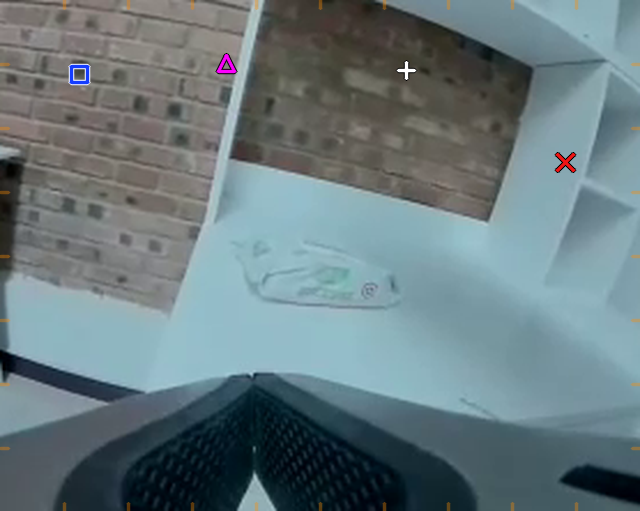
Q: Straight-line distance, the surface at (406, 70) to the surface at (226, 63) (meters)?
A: 0.434
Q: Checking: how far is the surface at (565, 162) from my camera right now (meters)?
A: 0.693
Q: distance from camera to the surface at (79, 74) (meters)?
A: 0.613
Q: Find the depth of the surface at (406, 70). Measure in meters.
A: 0.787
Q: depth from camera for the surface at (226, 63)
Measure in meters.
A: 0.692
